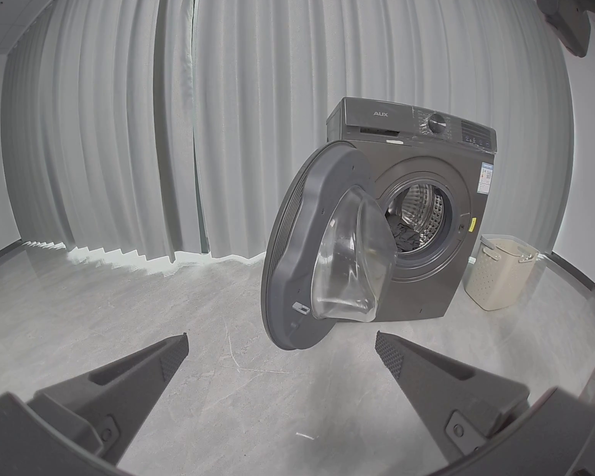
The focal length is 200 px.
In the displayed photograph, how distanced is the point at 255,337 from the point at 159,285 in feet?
2.263

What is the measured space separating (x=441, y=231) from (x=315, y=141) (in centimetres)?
75.4

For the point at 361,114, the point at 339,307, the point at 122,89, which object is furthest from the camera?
the point at 122,89

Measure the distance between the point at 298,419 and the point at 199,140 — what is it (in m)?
1.320

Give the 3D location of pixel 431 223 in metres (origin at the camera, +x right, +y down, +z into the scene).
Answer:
(0.561, -0.058, 0.749)

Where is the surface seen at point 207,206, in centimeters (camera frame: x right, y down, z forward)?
(-54.8, -19.3, 113.8)

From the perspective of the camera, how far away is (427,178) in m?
0.568

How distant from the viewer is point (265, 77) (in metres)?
0.865

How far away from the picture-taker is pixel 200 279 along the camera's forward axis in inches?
42.35

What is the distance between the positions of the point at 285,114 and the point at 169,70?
72.4 centimetres

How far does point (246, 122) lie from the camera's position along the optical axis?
975 mm

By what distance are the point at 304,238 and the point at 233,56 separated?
1154mm

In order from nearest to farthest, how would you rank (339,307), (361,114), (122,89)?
(339,307) < (361,114) < (122,89)

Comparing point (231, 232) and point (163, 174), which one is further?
point (231, 232)

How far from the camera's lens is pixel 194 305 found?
0.871 meters

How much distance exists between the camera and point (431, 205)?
0.743 meters

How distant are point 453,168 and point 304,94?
809 millimetres

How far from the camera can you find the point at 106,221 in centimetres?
104.8

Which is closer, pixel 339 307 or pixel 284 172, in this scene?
pixel 339 307

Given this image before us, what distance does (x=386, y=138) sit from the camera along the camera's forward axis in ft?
1.707

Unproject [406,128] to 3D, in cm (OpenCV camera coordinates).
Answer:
(32.1, -31.3, 49.9)

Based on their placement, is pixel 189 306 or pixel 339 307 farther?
pixel 189 306

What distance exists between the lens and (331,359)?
0.659 meters
